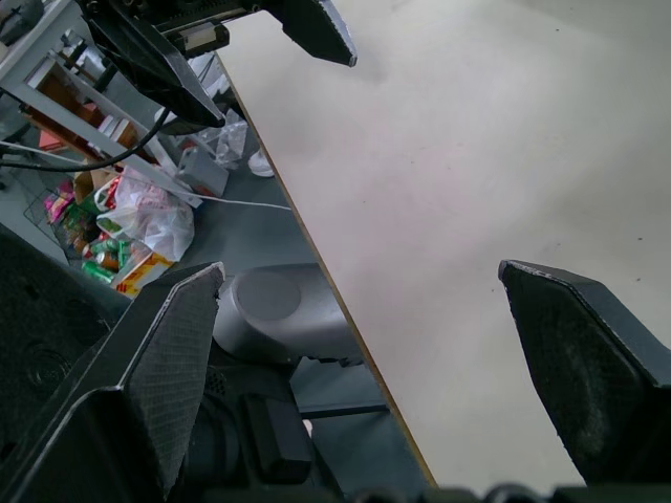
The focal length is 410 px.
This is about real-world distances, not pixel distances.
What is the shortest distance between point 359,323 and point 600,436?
0.122m

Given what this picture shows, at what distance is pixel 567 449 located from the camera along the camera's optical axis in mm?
76

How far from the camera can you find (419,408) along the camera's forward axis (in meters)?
0.151

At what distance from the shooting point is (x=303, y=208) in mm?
234

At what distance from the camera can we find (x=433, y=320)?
0.168 metres

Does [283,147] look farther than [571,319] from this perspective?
Yes

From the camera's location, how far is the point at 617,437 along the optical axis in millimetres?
63

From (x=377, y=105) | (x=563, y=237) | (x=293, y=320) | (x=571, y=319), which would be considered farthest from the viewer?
(x=293, y=320)

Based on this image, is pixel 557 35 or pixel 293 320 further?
pixel 293 320

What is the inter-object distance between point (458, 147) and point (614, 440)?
0.167m

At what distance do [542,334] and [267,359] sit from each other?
28.6cm

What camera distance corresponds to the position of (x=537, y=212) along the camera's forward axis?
0.562ft

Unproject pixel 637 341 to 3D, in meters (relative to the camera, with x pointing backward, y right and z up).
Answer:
(-0.064, 0.047, -0.014)

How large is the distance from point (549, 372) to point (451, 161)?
0.467ft

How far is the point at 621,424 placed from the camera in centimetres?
6.2

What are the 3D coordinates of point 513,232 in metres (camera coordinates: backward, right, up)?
(-0.172, 0.074, 0.007)

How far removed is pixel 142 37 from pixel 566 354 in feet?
0.608

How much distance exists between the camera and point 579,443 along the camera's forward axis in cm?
7.2

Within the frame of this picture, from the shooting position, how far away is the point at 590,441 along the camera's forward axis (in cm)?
6.9

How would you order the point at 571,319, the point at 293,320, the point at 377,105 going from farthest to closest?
the point at 293,320, the point at 377,105, the point at 571,319

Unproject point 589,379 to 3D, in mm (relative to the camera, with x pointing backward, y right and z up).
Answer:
(-69, 43, -22)

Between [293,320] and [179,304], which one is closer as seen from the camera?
[179,304]
